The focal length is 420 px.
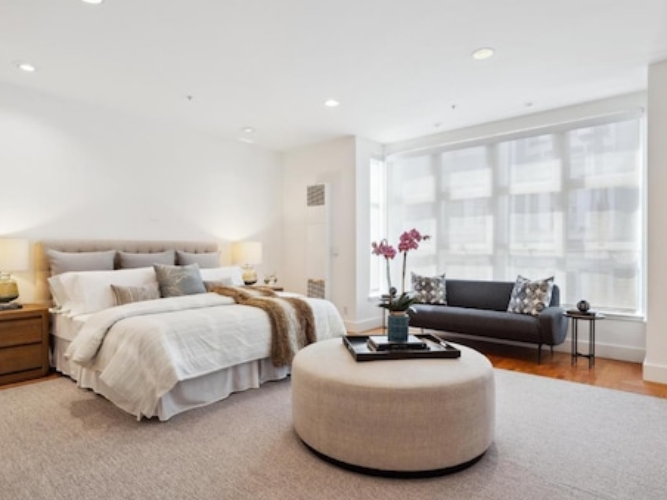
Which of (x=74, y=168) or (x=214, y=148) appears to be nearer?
(x=74, y=168)

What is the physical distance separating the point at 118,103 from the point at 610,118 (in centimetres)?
512

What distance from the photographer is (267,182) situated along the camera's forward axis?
6.41m

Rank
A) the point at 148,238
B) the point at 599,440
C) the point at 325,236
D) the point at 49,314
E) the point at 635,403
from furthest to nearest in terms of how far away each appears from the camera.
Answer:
the point at 325,236
the point at 148,238
the point at 49,314
the point at 635,403
the point at 599,440

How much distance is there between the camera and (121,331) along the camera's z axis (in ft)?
9.50

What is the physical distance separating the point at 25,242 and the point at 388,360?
10.8 ft

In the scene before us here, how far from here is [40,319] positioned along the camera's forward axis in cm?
366

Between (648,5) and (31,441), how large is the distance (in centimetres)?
460

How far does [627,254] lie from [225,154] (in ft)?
16.1

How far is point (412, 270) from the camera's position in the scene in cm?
609

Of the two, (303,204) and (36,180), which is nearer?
(36,180)

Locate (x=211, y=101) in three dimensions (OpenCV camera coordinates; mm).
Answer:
(-1249, -1522, 4365)

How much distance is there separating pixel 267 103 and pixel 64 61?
5.94 feet

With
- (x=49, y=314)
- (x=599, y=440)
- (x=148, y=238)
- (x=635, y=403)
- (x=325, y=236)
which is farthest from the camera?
(x=325, y=236)

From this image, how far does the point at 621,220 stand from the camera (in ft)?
14.6

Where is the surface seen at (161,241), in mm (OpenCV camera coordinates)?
(-2066, -102, 5075)

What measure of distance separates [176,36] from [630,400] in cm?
424

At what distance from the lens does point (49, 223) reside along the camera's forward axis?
4208mm

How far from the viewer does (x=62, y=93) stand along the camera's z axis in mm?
4169

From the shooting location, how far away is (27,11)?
2714mm

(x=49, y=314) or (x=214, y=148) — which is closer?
(x=49, y=314)

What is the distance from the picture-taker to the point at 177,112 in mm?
4753

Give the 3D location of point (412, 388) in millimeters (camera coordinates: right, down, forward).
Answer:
(379, 670, 2040)
